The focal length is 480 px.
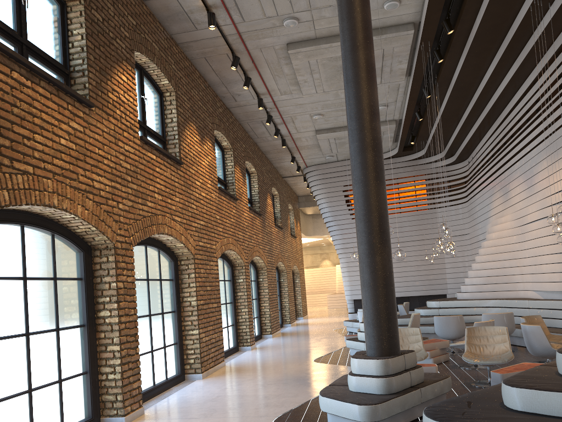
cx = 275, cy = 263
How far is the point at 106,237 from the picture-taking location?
5.90 metres

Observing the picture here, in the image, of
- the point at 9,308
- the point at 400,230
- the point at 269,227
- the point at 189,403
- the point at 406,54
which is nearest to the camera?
the point at 9,308

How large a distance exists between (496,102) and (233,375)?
335 inches

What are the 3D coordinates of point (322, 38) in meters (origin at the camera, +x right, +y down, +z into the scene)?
(0.88, -4.20, 9.06)

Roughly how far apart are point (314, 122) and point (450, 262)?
7.06m

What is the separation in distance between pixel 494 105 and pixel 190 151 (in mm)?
7201

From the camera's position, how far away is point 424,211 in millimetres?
17232

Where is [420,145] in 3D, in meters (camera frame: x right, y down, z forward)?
(4.88, -3.95, 16.27)

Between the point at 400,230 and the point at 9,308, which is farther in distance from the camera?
the point at 400,230

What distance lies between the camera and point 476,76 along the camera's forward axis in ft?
34.3

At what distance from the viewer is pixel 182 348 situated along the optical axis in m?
8.77

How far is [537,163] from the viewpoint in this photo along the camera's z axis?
956 cm

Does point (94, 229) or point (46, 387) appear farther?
point (94, 229)

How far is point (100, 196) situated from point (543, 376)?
496 centimetres

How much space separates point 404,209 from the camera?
57.4 ft

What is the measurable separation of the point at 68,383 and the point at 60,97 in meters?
3.16

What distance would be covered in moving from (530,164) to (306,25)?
531cm

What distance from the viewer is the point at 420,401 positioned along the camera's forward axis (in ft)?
17.0

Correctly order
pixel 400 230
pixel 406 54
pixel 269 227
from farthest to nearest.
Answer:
pixel 400 230 > pixel 269 227 > pixel 406 54

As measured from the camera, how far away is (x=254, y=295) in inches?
593

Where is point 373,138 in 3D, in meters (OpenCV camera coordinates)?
(1.09, -1.38, 5.37)

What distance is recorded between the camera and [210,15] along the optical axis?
778 centimetres

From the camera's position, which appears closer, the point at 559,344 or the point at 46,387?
the point at 46,387
